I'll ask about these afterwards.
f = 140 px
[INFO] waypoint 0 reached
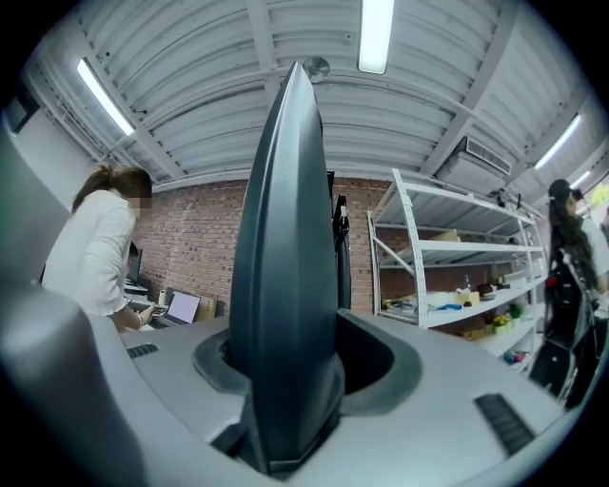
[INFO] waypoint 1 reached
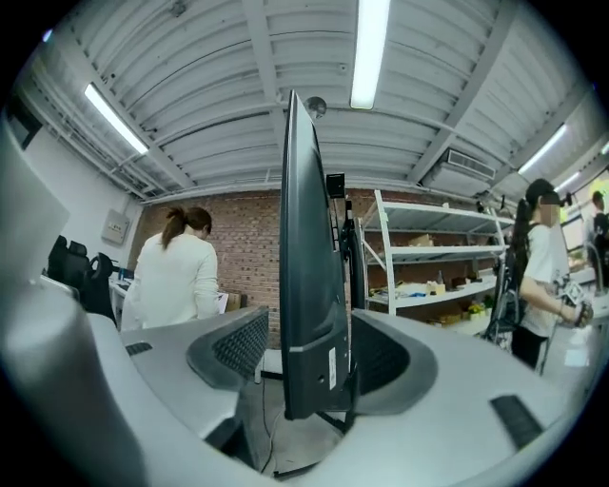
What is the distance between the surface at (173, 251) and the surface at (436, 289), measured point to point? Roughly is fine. 1.8 meters
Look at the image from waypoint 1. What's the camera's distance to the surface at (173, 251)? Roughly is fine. 0.5 meters
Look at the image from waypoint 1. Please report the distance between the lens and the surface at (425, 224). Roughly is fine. 1.5 meters
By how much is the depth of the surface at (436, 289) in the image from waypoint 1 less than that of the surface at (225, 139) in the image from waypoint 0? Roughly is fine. 0.6 meters
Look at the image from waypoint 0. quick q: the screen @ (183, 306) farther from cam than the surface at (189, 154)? no
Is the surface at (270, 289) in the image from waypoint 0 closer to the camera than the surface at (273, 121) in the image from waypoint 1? yes
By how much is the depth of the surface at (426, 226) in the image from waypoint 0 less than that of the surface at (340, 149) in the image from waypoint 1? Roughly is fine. 0.4 meters
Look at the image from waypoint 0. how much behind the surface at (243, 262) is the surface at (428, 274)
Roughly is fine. 1.1 meters
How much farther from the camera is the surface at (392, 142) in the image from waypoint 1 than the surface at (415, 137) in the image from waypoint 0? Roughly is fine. 0.2 meters
